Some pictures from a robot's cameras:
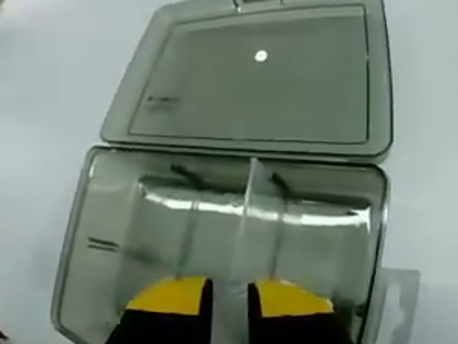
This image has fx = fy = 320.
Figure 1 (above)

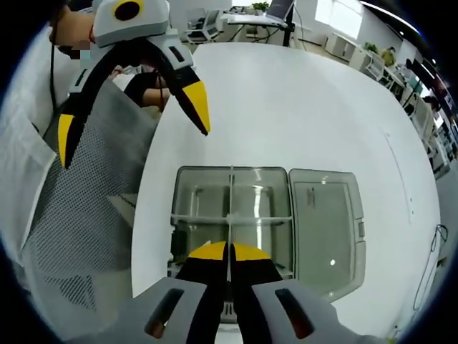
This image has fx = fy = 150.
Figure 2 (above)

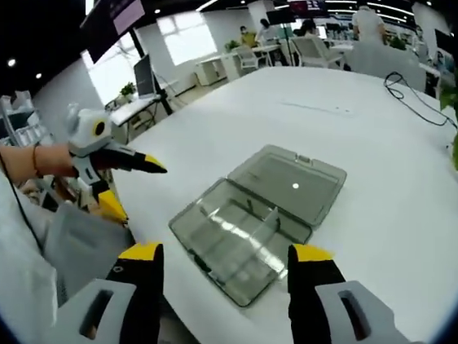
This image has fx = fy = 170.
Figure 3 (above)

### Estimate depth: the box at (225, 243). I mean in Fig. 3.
approximately 0.239 m

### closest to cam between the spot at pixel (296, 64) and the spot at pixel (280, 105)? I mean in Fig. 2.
the spot at pixel (280, 105)

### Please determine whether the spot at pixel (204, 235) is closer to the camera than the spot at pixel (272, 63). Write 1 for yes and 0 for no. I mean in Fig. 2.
1

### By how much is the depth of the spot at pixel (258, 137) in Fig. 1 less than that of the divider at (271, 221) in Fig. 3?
0.047 m

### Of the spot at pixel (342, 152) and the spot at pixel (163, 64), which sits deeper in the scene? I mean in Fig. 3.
the spot at pixel (163, 64)

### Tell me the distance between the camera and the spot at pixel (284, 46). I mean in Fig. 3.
approximately 2.891 m

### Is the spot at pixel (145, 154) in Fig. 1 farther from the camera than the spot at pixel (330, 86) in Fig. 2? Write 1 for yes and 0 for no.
0

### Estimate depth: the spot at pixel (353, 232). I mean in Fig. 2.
approximately 0.140 m

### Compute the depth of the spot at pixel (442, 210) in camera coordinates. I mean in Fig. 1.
approximately 0.138 m

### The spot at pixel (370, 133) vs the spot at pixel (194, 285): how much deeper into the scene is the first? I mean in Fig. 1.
approximately 0.028 m

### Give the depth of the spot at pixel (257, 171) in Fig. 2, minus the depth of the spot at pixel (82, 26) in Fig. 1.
-0.171 m

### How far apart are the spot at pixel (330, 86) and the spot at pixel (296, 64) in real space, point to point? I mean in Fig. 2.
approximately 0.134 m

